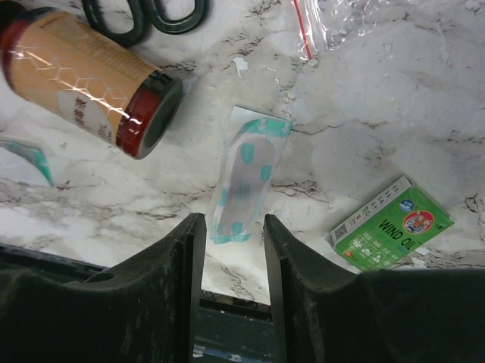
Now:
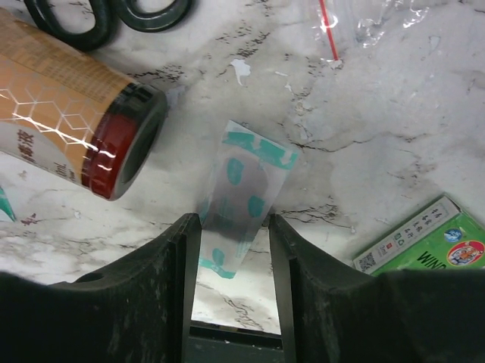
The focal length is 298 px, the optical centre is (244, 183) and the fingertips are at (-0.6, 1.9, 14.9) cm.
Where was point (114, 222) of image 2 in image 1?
[133, 190]
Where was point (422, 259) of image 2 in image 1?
[383, 226]
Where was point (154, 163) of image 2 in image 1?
[169, 140]
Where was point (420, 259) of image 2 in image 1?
[381, 226]
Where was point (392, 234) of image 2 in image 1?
[362, 208]
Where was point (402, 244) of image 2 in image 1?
[368, 214]
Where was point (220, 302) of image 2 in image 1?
[217, 269]
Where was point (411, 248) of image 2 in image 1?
[374, 217]
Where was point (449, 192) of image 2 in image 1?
[408, 173]
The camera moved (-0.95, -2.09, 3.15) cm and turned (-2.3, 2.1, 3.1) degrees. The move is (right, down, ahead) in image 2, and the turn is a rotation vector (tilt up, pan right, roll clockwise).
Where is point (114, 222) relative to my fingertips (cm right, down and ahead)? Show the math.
Match in image 1: (133, 190)
Lens distortion: small
With the camera's turn undone = (133, 190) rotated by (2.3, -2.1, -3.1) degrees = (121, 184)
Disparity in y = 184 − 222 = -38 px
Pixels from centre = 184 − 183 = 1 px
Depth = (focal length × move down − pixels from centre × move ahead) ÷ disparity = (298 × (-2.09) − 1 × 3.15) ÷ (-38) = (-622.82 − 3.15) ÷ (-38) = -625.97 ÷ (-38) = 16.5 cm
Right of the camera = (x − centre x) × depth ÷ focal length = (114 − 244) × 16.5 ÷ 298 = -7.2 cm
Down from the camera = (y − centre y) × depth ÷ focal length = (222 − 183) × 16.5 ÷ 298 = 2.2 cm
Offset = (right, down, depth) − fingertips = (-7.2, 2.2, 16.5) − (-0.6, 1.9, 14.9) = (-6.6, 0.3, 1.6) cm
If I closed now, would that point be between the fingertips? no
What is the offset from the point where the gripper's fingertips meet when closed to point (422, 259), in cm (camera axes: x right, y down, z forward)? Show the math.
Match in image 1: (383, 226)
Lens distortion: small
With the camera's turn undone = (383, 226) rotated by (2.3, -2.1, -3.1) degrees = (371, 206)
Disparity in y = 206 − 259 = -53 px
Pixels from centre = 206 − 183 = 23 px
Depth = (focal length × move down − pixels from centre × move ahead) ÷ disparity = (298 × (-2.09) − 23 × 3.15) ÷ (-53) = (-622.82 − 72.45) ÷ (-53) = -695.27 ÷ (-53) = 13.1 cm
Right of the camera = (x − centre x) × depth ÷ focal length = (422 − 244) × 13.1 ÷ 298 = 7.8 cm
Down from the camera = (y − centre y) × depth ÷ focal length = (259 − 183) × 13.1 ÷ 298 = 3.3 cm
Offset = (right, down, depth) − fingertips = (7.8, 3.3, 13.1) − (-0.6, 1.9, 14.9) = (8.4, 1.4, -1.8) cm
If I closed now, would that point be between the fingertips? no
